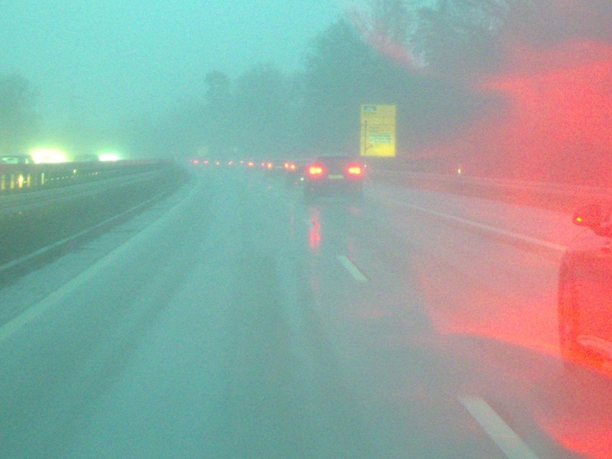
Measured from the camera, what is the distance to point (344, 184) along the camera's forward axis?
205ft

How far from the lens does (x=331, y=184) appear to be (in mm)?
62732

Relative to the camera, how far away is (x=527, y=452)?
10.2 m

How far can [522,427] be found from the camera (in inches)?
438

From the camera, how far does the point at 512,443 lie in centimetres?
1054
